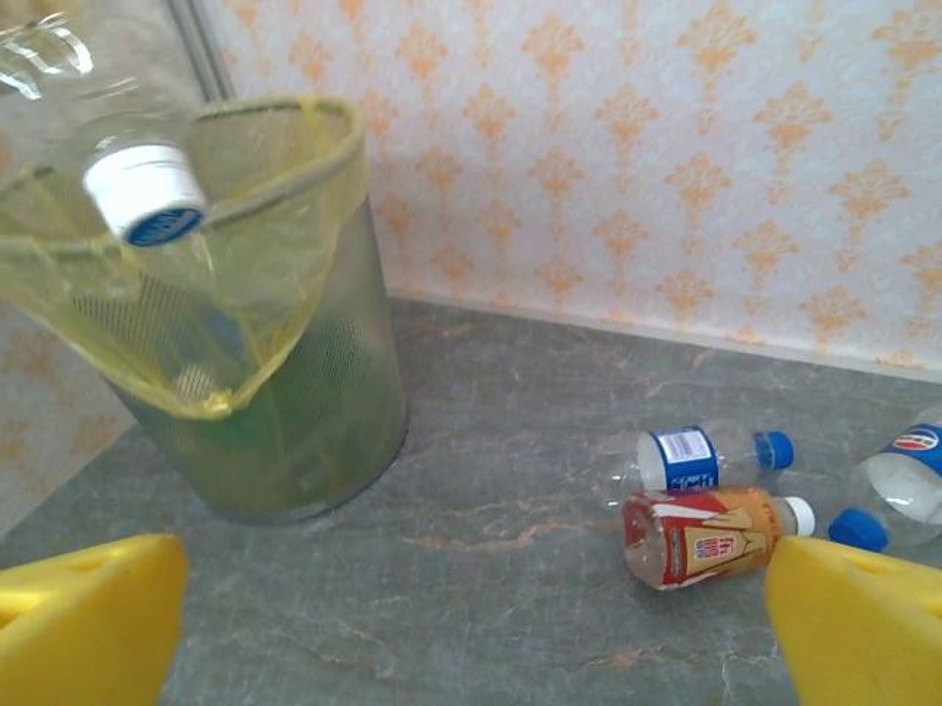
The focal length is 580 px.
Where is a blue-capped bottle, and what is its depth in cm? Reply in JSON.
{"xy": [711, 455], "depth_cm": 42.7}
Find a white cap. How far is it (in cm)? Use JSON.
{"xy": [144, 191], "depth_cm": 18.0}
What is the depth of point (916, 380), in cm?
53.4
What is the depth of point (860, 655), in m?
0.073
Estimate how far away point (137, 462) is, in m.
0.570
